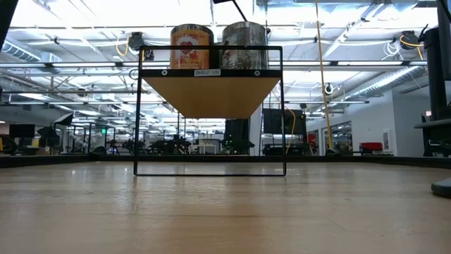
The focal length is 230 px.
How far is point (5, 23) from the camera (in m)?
0.41
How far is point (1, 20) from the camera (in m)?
0.40
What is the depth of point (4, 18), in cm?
40.9
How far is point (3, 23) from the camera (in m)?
0.41
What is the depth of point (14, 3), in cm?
42.3
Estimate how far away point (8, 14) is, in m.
0.41
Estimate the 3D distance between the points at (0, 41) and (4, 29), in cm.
2.2
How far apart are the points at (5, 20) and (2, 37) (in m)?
0.03
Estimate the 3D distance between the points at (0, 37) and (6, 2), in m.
0.06
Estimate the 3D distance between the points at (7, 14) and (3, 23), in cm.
1.9
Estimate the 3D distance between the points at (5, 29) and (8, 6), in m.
0.04
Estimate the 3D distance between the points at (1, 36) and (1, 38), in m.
0.004
